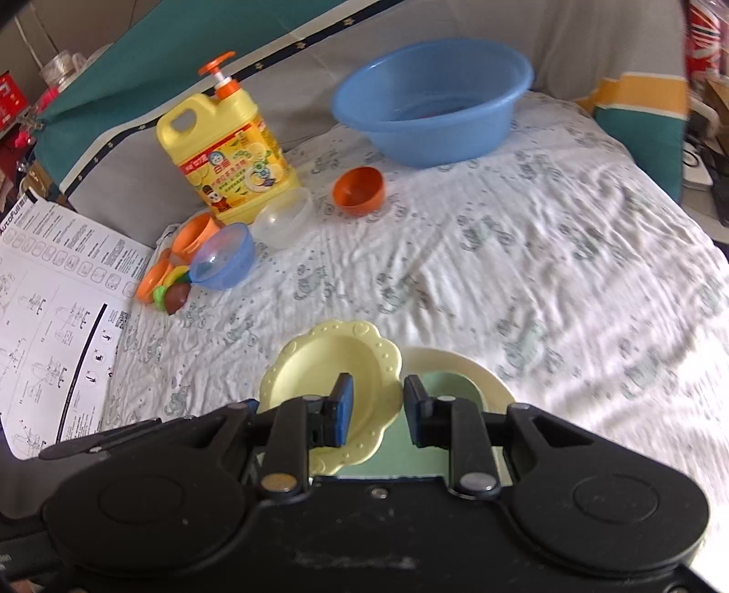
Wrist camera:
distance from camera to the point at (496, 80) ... 39.1 centimetres
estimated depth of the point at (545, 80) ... 43.4 centimetres
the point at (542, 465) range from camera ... 5.7 centimetres
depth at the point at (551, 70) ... 41.1 centimetres
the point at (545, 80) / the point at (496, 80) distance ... 13.6 centimetres
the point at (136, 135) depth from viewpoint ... 48.8 centimetres
